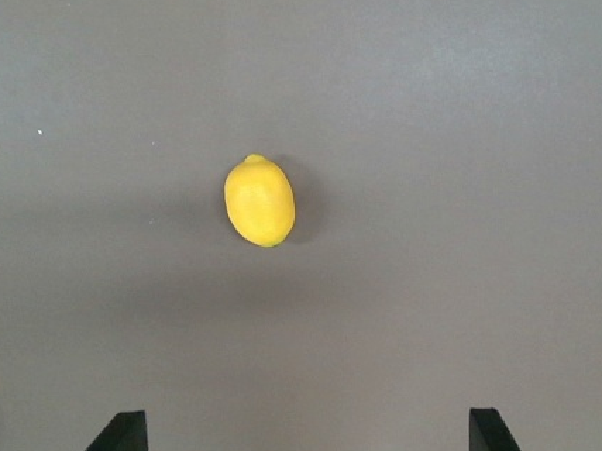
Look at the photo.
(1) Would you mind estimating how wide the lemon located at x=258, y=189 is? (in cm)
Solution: I'd put it at 6.5 cm.
